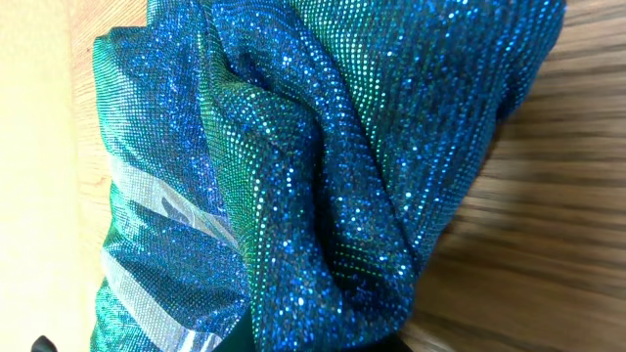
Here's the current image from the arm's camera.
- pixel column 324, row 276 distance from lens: 0.065 m
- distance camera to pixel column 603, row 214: 0.067 m
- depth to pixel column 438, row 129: 0.069 m
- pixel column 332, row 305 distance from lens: 0.063 m
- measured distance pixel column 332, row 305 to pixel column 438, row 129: 0.044 m
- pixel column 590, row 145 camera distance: 0.068 m
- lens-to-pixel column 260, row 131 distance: 0.072 m
